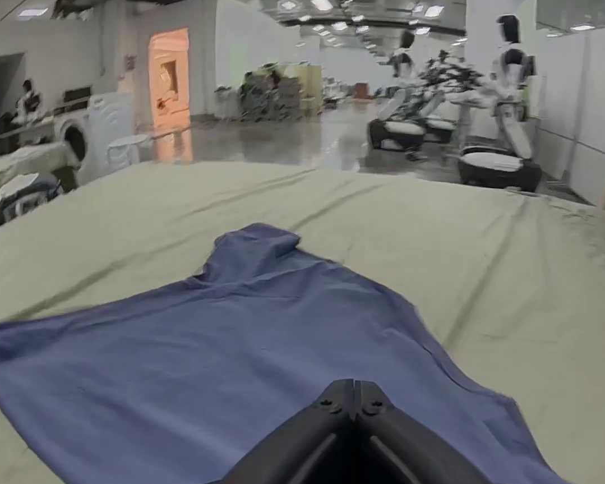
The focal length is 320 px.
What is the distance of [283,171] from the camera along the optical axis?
3.506 ft

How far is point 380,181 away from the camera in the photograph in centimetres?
98.0

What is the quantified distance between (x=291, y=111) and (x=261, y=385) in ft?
23.486

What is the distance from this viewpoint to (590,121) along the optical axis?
208.1cm

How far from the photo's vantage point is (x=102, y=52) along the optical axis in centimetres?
594.8

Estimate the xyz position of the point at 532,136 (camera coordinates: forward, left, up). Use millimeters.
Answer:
(3404, -3069, 1491)

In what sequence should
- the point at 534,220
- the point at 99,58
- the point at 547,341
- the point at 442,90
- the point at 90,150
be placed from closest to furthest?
the point at 547,341
the point at 534,220
the point at 90,150
the point at 442,90
the point at 99,58

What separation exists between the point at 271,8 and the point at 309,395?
375.89 inches

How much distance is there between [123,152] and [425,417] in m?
2.804

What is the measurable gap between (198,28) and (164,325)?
26.485 ft

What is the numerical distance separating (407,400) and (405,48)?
163.14 inches

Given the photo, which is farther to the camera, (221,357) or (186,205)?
(186,205)

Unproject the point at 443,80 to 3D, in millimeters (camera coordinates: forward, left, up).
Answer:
(3458, -1721, 2087)

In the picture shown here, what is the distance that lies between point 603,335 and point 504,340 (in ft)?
0.619

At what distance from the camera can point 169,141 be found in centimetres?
511.6

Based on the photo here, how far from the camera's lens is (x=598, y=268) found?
0.474 m

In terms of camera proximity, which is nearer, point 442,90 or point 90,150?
point 90,150

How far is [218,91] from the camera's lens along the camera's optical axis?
6830 mm

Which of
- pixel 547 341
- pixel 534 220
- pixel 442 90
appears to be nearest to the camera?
pixel 547 341

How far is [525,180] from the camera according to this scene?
82.67 inches

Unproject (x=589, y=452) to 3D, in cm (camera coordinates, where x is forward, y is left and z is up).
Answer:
(17.8, -27.5, -21.2)

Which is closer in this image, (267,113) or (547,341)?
(547,341)

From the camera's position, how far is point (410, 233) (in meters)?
0.628
